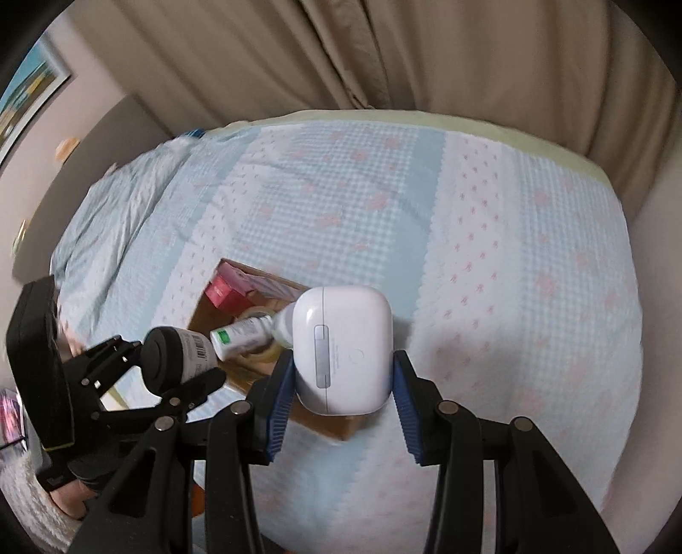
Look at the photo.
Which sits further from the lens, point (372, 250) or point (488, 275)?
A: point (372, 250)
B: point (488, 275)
A
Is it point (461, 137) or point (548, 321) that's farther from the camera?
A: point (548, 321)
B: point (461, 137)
B
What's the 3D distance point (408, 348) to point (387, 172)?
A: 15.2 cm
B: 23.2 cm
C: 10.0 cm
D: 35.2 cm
D
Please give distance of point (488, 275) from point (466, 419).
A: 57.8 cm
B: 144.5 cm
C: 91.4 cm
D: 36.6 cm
D
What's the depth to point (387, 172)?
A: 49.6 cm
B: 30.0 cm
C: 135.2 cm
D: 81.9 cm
A
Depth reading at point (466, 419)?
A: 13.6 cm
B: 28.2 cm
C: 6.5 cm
C
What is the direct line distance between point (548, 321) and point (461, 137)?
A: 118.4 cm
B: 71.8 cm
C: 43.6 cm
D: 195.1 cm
C
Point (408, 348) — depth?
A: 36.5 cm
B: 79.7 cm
A
